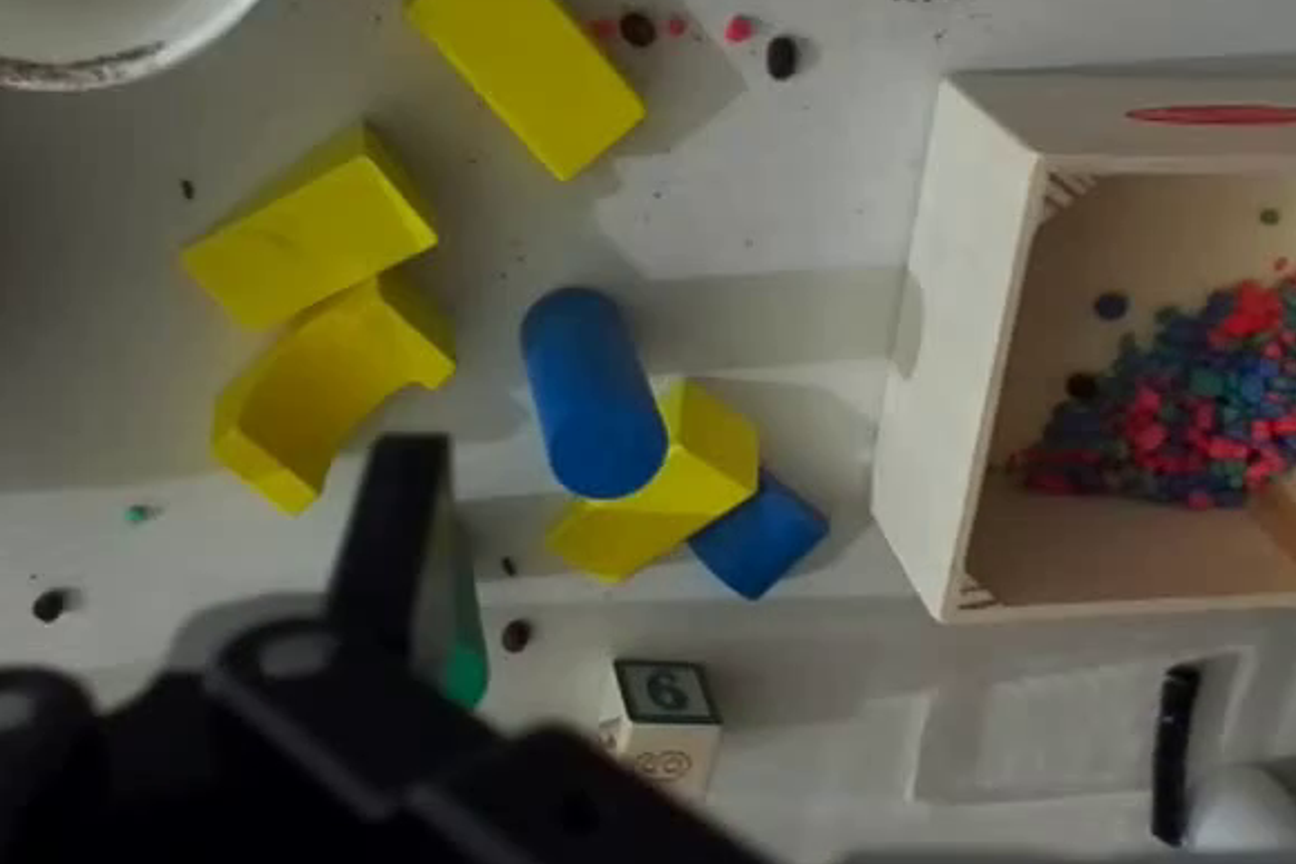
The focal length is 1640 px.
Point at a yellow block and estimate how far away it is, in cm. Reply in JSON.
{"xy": [508, 36], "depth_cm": 39.0}
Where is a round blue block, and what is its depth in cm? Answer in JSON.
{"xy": [588, 382], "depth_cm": 39.5}
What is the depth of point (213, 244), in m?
0.41
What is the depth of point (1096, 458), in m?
0.48
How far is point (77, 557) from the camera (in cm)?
44.9
